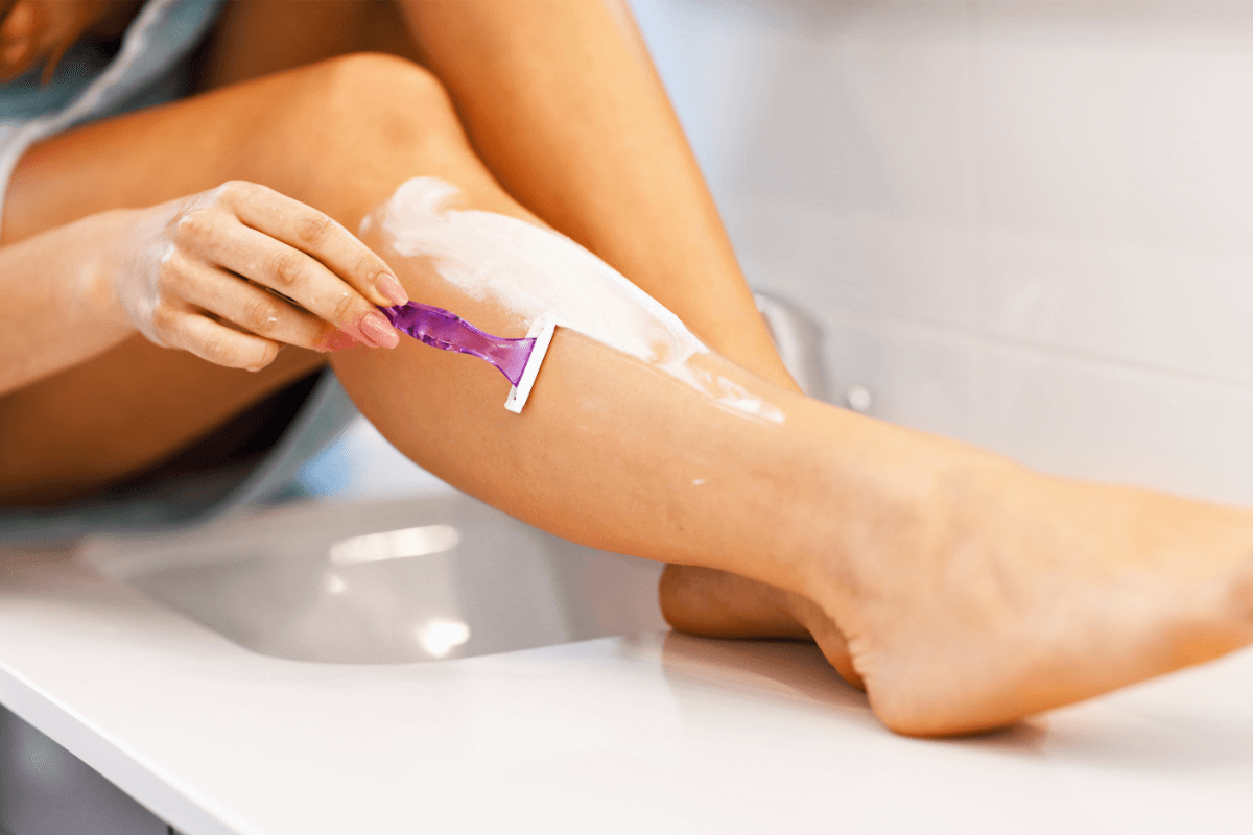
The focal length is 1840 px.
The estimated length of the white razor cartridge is 0.040 metres.
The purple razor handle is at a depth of 0.704 metres.
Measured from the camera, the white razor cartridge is 0.695 metres away.
